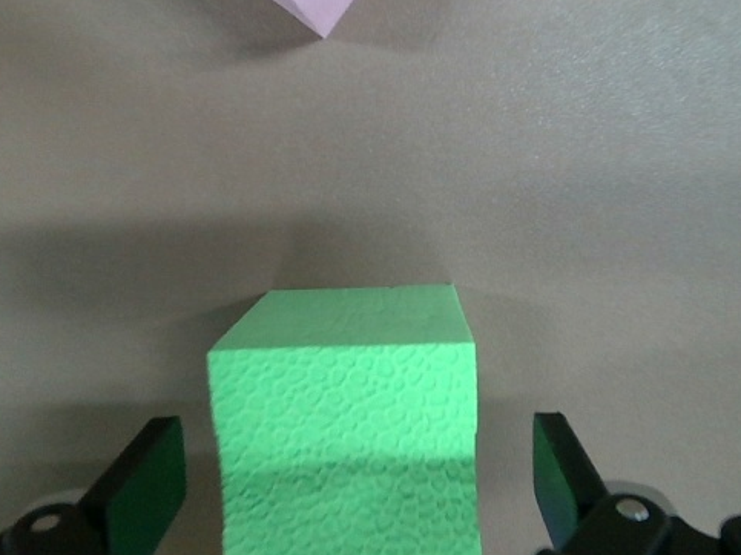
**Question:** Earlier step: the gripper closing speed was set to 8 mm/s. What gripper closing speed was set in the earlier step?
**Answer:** 8 mm/s

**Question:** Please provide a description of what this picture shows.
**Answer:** A green foam-like block stands on a plain grey surface between two black gripper fingers, with the corner of a light purple object visible at the top edge.

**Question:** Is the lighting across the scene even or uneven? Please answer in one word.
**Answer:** Uneven

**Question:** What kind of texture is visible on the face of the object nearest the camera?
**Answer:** The face has a bumpy, pebbled texture resembling small rounded cells.

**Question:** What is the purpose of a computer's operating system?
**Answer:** An operating system manages a computer's hardware and provides services on which other programs run.

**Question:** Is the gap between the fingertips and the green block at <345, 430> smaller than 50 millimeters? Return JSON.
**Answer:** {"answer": true}

